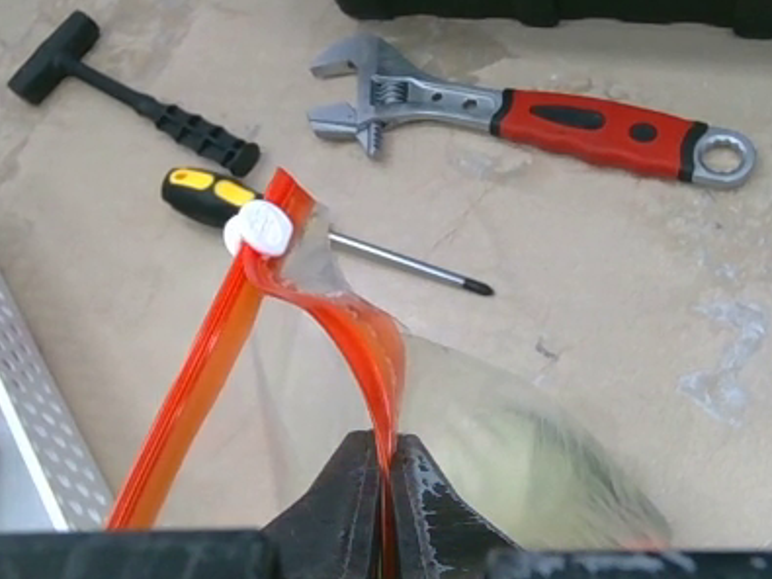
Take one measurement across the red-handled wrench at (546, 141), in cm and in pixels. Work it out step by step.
Actual size: about 20.4 cm
Opposite edges: (359, 92), (720, 187)
Size in pixels = sqrt((720 - 359)^2 + (187 - 92)^2) = 373 px
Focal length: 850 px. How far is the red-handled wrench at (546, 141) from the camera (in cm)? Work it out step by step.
Distance from the camera = focal length * actual size / size in pixels = 850 * 20.4 / 373 = 46.5 cm
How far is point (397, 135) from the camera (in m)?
0.490
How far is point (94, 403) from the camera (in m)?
0.458
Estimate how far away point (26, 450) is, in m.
0.357
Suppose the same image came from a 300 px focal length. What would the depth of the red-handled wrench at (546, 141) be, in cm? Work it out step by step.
Distance from the camera = focal length * actual size / size in pixels = 300 * 20.4 / 373 = 16.4 cm
